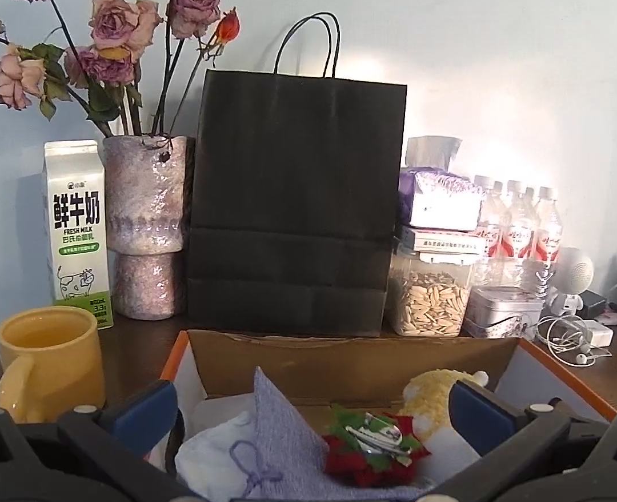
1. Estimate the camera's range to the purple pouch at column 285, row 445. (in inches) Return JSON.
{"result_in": 8.0}
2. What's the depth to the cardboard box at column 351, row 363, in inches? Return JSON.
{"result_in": 14.6}
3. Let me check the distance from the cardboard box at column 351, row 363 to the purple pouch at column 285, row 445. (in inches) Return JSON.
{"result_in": 6.9}
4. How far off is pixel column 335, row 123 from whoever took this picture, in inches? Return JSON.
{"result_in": 19.9}
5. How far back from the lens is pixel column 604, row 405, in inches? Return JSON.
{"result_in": 10.1}
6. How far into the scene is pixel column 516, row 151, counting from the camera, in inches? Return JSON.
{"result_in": 24.9}
